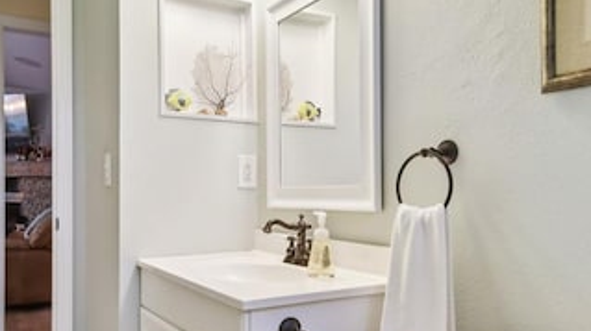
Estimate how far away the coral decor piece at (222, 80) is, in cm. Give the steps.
Edge pixels: (218, 46), (218, 116)
Actual size ≈ 27.0 cm
Apparent size = 116 − 46 = 70 px
Focal length ≈ 490 px
Depth = focal length × actual size / apparent size = 490 × 27.0 / 70 = 189.0 cm
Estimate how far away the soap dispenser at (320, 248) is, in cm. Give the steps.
Edge pixels: (315, 211), (322, 277)
Actual size ≈ 18.9 cm
Apparent size = √((322 − 315)² + (277 − 211)²) = 66 px
Depth = focal length × actual size / apparent size = 490 × 18.9 / 66 = 140.3 cm
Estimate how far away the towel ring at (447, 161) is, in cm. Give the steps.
Edge pixels: (445, 139), (445, 208)
Actual size ≈ 16.3 cm
Apparent size = 208 − 139 = 69 px
Depth = focal length × actual size / apparent size = 490 × 16.3 / 69 = 115.8 cm
